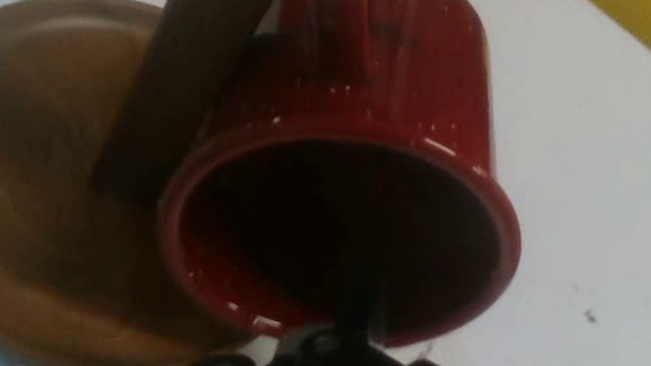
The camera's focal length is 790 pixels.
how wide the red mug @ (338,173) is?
3.4 in
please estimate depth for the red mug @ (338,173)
11.0 in
